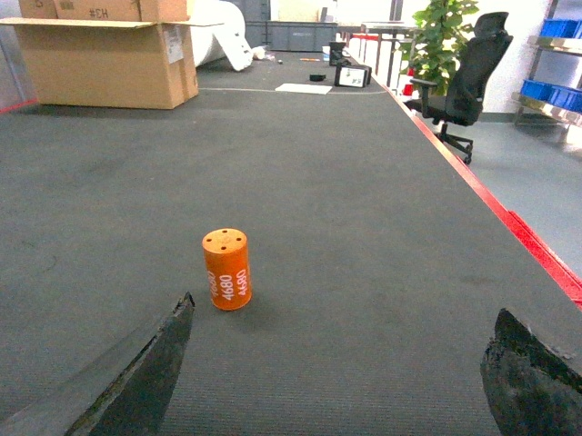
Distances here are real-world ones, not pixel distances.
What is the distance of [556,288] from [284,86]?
132.8 cm

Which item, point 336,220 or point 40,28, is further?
point 40,28

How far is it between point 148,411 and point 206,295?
1.167 ft

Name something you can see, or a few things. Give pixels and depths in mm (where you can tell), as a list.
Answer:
- orange cap [227,271]: 373 mm
- plant [441,32]
- black office chair [468,72]

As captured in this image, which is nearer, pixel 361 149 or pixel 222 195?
pixel 222 195

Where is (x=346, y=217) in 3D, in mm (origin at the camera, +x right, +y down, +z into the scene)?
(79, -15, 594)

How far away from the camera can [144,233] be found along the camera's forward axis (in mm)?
535

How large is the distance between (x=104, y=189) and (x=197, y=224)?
0.235 m

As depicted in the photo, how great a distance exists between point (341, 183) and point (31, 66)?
1080 mm

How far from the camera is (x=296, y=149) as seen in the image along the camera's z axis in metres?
0.876

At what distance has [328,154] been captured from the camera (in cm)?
85.1

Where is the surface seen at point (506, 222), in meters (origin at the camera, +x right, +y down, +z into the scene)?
(0.345, -0.008, 0.598)

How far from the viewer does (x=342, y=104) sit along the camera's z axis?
50.19 inches

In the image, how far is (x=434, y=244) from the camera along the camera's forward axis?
0.533m

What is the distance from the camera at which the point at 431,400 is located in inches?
12.79

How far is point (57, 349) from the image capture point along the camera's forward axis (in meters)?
0.355

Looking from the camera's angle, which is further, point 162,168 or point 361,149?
point 361,149

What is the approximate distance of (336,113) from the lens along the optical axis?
1.159 metres
